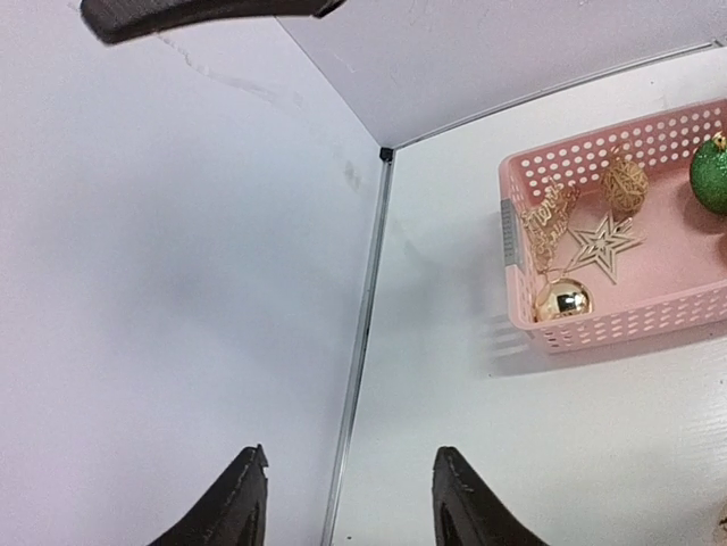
Question: I need to know: is point column 249, row 102 over 180 millimeters from the camera? (yes/no)
Answer: yes

Question: Depth estimate for point column 588, row 38, please. Tell me briefly.
Answer: 469 millimeters, roughly.

Question: How far does point column 97, row 379 lie from the point of view of this shot? Answer in a sentence.
Answer: Its depth is about 240 millimeters.

Question: For the log: distance between point column 214, row 214 and point column 641, row 280? Tell me briefly.
Answer: Best guess: 433 millimeters.

Question: Guess how far point column 214, row 214 is from the lens. Tell me briefly.
Answer: Roughly 373 millimeters from the viewpoint.

Question: Which is nearest the camera out of point column 641, row 280 and point column 230, row 173? Tell me briefly.
Answer: Going with point column 641, row 280.

Question: How far away does point column 581, row 402 sit from the point where this was shot? Answer in a sentence.
Answer: It's 290 millimeters away.

Question: Say how far point column 97, row 379 is from point column 249, row 102. Tell me briefly.
Answer: Roughly 366 millimeters in a straight line.

